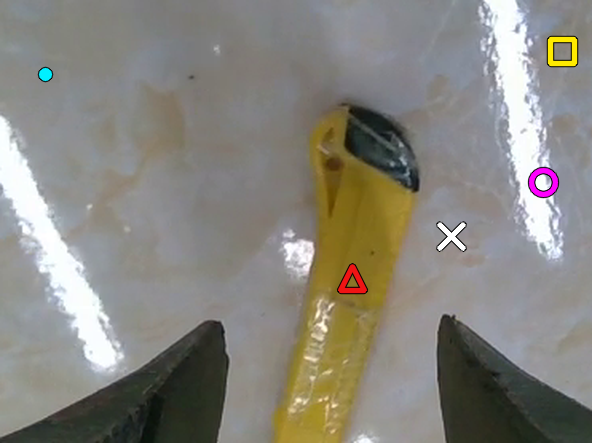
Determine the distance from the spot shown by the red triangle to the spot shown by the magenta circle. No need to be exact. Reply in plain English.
Straight line: 6 centimetres.
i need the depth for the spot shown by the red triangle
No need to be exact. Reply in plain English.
Looks like 18 centimetres.
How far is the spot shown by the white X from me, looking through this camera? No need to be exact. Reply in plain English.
Somewhere near 19 centimetres.
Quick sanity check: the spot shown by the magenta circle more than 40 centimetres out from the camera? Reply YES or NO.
NO
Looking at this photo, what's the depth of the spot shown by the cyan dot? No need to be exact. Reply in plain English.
The spot shown by the cyan dot sits about 18 centimetres away.
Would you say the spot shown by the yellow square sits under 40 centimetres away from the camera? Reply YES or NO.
YES
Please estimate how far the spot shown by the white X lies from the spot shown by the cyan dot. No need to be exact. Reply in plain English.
Around 12 centimetres, point to point.
